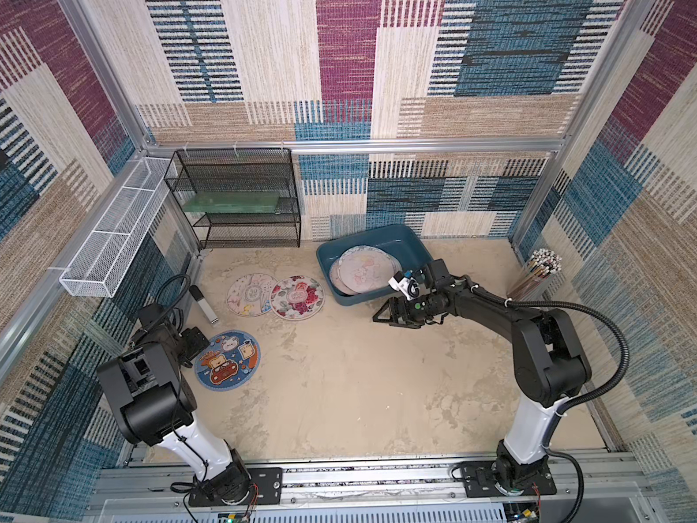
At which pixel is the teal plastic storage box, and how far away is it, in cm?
(414, 255), 117.2 cm
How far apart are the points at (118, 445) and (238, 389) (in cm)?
31.3
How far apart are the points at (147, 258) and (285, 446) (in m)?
0.656
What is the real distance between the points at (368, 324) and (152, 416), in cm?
65.2
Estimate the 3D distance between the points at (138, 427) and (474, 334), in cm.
85.9
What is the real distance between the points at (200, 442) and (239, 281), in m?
0.635
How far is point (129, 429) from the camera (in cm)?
46.1
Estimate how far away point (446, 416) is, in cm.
84.7
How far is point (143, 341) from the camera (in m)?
0.566
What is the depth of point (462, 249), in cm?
121.4
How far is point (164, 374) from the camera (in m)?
0.492
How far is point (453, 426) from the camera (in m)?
0.832
